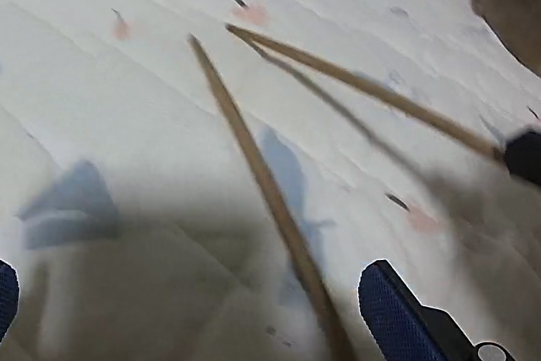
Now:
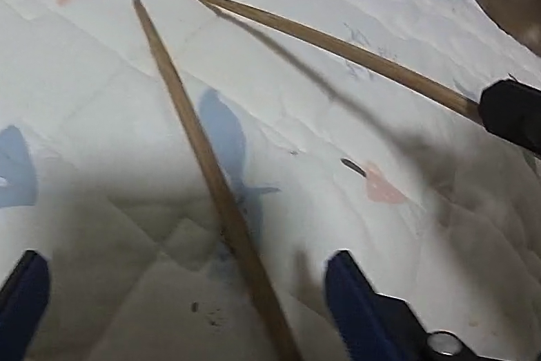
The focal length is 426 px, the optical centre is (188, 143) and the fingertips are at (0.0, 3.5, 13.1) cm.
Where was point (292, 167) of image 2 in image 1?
[346, 202]
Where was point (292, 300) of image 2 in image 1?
[352, 321]
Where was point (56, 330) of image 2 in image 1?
[145, 354]
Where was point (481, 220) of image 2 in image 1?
[505, 248]
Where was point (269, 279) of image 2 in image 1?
[332, 304]
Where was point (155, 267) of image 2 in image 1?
[232, 295]
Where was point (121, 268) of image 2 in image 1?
[201, 296]
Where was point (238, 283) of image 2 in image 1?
[306, 308]
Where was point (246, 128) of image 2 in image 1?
[303, 165]
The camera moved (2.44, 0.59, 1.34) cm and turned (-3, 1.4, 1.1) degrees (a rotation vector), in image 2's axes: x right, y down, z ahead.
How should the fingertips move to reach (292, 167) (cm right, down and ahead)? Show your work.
Same point in image 1: (346, 202)
Lens distortion: too large to triangulate
Depth by eye ~ 17.4 cm
Right of the camera ~ 4.4 cm
Down from the camera ~ 1.0 cm
From the fingertips = (right, down, depth) - fingertips = (4.4, 1.0, 17.4) - (0.0, 3.5, 13.1) = (4.4, -2.5, 4.3) cm
Would closing now pinch that exact spot? no
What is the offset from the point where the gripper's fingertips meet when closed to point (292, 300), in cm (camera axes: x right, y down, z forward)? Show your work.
Same point in image 1: (352, 321)
Lens distortion: too large to triangulate
Depth by eye ~ 13.5 cm
Right of the camera ~ 3.5 cm
Down from the camera ~ 5.3 cm
From the fingertips = (right, down, depth) - fingertips = (3.5, 5.3, 13.5) - (0.0, 3.5, 13.1) = (3.5, 1.8, 0.4) cm
Would closing now pinch that exact spot? no
